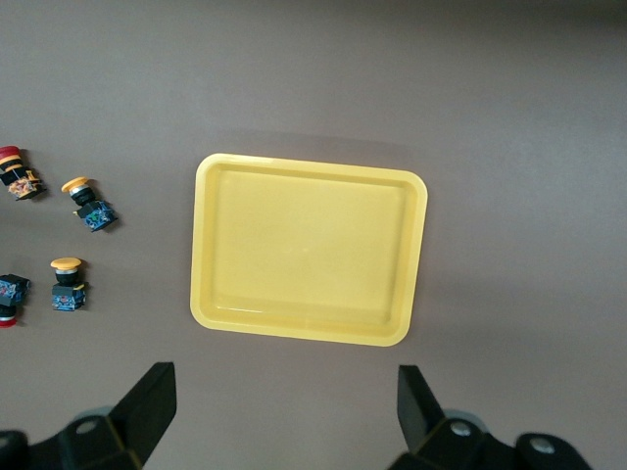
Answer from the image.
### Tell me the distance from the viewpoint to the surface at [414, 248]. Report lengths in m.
Its depth is about 0.557 m.

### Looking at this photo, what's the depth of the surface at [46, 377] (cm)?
Depth: 63.2 cm.

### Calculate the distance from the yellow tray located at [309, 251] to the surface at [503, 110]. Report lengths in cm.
I'd say 35.1 cm.

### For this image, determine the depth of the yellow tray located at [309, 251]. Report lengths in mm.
585 mm from the camera.

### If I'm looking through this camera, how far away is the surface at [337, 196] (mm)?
Somewhere near 571 mm.

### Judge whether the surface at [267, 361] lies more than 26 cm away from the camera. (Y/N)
Y.

